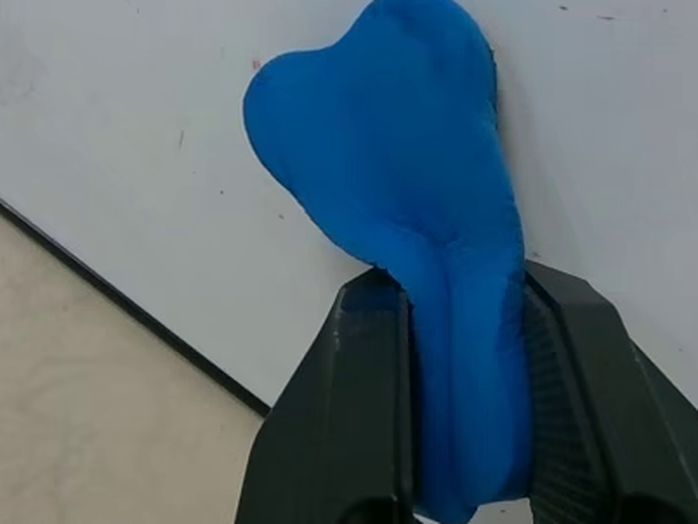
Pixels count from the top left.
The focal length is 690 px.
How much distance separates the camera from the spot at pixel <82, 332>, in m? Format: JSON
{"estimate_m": 0.154}
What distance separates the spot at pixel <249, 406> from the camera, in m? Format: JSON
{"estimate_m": 0.153}
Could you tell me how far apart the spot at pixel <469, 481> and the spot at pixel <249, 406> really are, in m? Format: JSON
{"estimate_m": 0.080}
